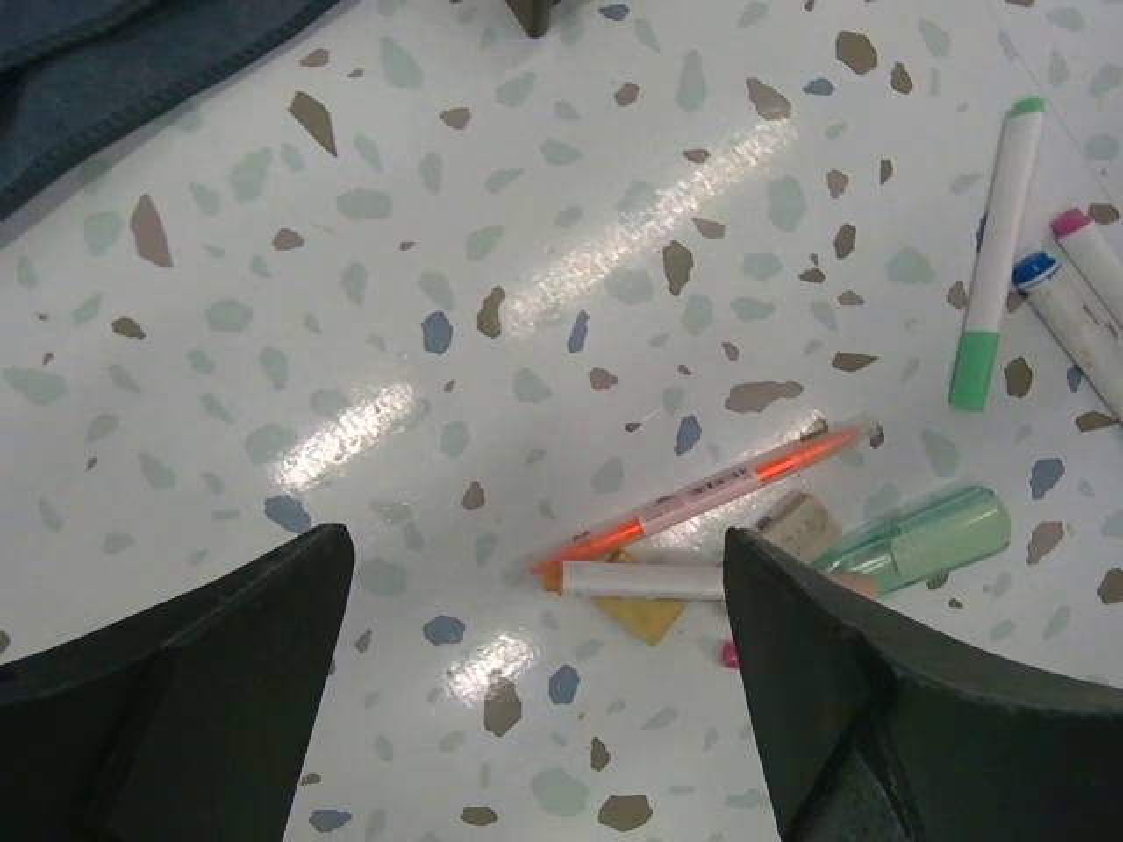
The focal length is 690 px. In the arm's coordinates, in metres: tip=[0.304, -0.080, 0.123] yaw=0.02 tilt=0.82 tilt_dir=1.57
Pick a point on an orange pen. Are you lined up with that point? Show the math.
Orange pen: at (702, 500)
Spot straight below the gripper: (538, 482)
Gap right in the picture ≈ 0.063 m
Gap up in the picture ≈ -0.006 m
Picture right, in the arm's axes = (cos(yaw), sin(yaw)) = (cos(0.02), sin(0.02)) = (1.000, 0.020)
Picture up, in the arm's axes = (-sin(yaw), cos(yaw)) = (-0.020, 1.000)
Move = gap right × picture right + gap up × picture up = 0.063 × (1.000, 0.020) + (-0.006) × (-0.020, 1.000) = (0.063, -0.005) m
New position = tip + move = (0.304, -0.080) + (0.063, -0.005) = (0.367, -0.085) m
Length of the move = √(0.063² + (-0.005)²) = 0.063 m
Lined up (within 0.02 m)? 0.063 ≥ 0.02, so no
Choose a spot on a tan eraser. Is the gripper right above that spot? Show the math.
Tan eraser: at (799, 523)
Spot straight below the gripper: (538, 482)
Gap right in the picture ≈ 0.100 m
Gap up in the picture ≈ -0.014 m
Picture right, in the arm's axes = (cos(yaw), sin(yaw)) = (cos(0.02), sin(0.02)) = (1.000, 0.020)
Picture up, in the arm's axes = (-sin(yaw), cos(yaw)) = (-0.020, 1.000)
Move = gap right × picture right + gap up × picture up = 0.100 × (1.000, 0.020) + (-0.014) × (-0.020, 1.000) = (0.100, -0.012) m
New position = tip + move = (0.304, -0.080) + (0.100, -0.012) = (0.404, -0.092) m
Length of the move = √(0.100² + (-0.012)²) = 0.101 m
Lined up (within 0.02 m)? 0.101 ≥ 0.02, so no
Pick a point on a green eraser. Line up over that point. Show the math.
Green eraser: at (922, 539)
Spot straight below the gripper: (538, 482)
Gap right in the picture ≈ 0.148 m
Gap up in the picture ≈ -0.020 m
Picture right, in the arm's axes = (cos(yaw), sin(yaw)) = (cos(0.02), sin(0.02)) = (1.000, 0.020)
Picture up, in the arm's axes = (-sin(yaw), cos(yaw)) = (-0.020, 1.000)
Move = gap right × picture right + gap up × picture up = 0.148 × (1.000, 0.020) + (-0.020) × (-0.020, 1.000) = (0.148, -0.017) m
New position = tip + move = (0.304, -0.080) + (0.148, -0.017) = (0.452, -0.097) m
Length of the move = √(0.148² + (-0.017)²) = 0.149 m
Lined up to begin with (within 0.02 m)? 0.149 ≥ 0.02, so no
